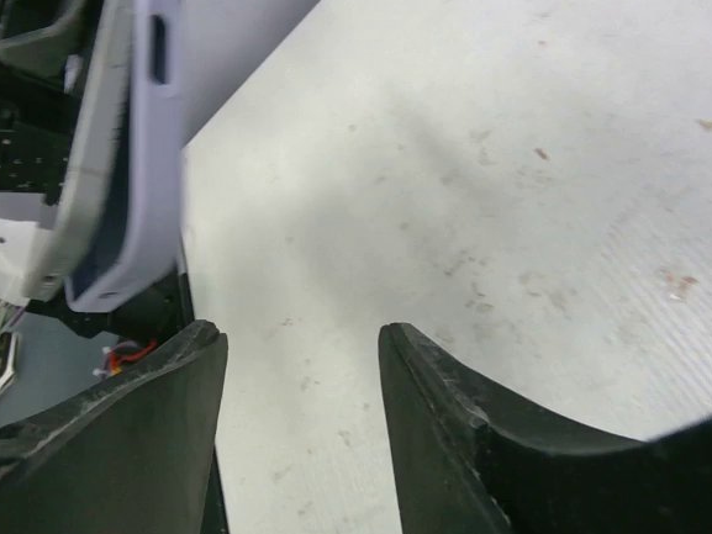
[request] Has the spot at (267,516) got more than 20 centimeters of space between it and the camera?
[reply] yep
[request] Which of the spot at (650,273) and the spot at (279,91) is at the front, depth-wise?
[reply] spot at (650,273)
[request] For this image, determine the depth of the spot at (5,116). Use centimeters. Leave out the unit.
[reply] 30.1
[request] How far is the spot at (476,105) away from the spot at (650,273), in centimeters? Leave out the unit.
[reply] 18.9
[request] What distance separates the spot at (188,465) from the camera, in centimeters? Leave out the unit.
[reply] 10.3
[request] Depth of the spot at (476,105) from the viewer, in centimeters? Leave out the unit.
[reply] 42.4
[request] Report the depth value at the spot at (534,201). Use centimeters. Leave out the unit.
[reply] 36.1
